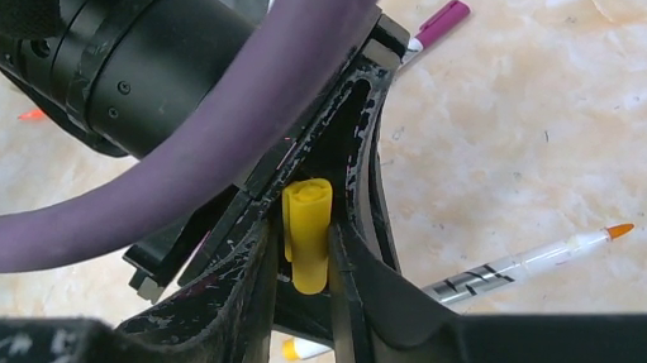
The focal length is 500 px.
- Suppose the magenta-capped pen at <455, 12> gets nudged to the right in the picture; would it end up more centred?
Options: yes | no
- no
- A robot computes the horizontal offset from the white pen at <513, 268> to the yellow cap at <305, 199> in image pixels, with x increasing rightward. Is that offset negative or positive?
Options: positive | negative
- negative
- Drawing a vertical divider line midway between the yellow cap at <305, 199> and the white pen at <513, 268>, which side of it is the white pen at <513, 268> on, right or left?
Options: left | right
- right
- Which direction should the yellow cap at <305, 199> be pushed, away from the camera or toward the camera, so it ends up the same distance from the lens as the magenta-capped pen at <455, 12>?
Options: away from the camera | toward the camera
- away from the camera
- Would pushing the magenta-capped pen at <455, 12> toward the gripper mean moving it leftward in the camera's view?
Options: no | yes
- yes
